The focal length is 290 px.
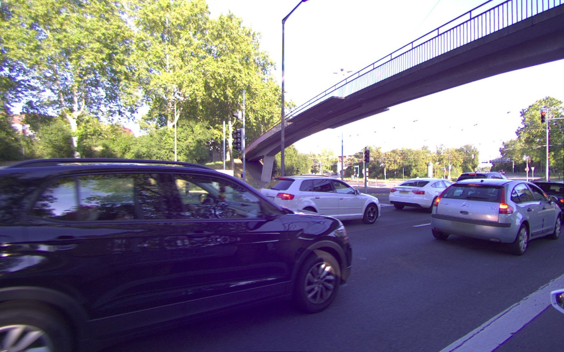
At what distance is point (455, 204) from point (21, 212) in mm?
7024

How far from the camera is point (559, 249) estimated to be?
20.9ft

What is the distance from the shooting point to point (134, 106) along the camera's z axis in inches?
1608

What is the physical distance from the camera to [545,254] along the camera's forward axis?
5.95m

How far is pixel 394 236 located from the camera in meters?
7.30

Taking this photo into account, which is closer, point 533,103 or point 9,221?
point 9,221

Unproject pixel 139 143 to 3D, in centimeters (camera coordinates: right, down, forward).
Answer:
(-1804, -420, 3620)

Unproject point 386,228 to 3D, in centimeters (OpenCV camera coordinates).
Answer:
(294, 140, 834)

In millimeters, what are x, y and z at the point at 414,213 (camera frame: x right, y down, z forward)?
(5070, 1343, 11243)

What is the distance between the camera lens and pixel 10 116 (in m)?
32.3

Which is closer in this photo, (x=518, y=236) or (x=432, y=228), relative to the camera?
(x=518, y=236)

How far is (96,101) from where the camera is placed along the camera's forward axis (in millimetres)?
38965

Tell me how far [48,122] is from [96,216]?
43.6m

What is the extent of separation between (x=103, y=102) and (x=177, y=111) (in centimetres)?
1069

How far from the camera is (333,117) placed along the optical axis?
80.2 ft

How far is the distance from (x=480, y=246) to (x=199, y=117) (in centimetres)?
4442

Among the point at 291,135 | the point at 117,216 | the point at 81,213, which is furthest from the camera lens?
the point at 291,135

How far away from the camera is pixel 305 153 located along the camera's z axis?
53.7 metres

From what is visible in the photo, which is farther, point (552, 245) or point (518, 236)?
point (552, 245)

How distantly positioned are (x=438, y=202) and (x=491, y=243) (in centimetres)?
153

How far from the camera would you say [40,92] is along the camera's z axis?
111 feet

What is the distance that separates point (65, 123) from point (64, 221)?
42797mm

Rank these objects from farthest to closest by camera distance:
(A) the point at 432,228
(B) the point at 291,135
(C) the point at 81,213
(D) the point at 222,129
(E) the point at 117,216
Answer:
(D) the point at 222,129 → (B) the point at 291,135 → (A) the point at 432,228 → (E) the point at 117,216 → (C) the point at 81,213
